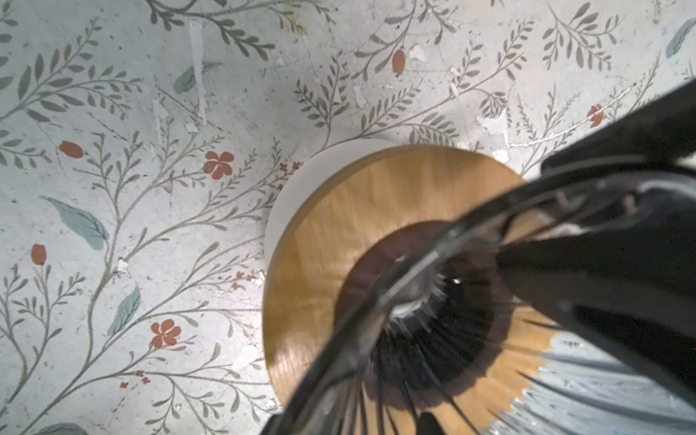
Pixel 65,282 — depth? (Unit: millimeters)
186 mm.
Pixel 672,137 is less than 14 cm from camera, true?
Yes.
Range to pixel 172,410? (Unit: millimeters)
214 mm.
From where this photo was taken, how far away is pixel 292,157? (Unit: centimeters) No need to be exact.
20 cm.
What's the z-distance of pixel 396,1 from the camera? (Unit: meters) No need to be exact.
0.19 m.
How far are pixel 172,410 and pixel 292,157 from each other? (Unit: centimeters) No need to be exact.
15 cm.
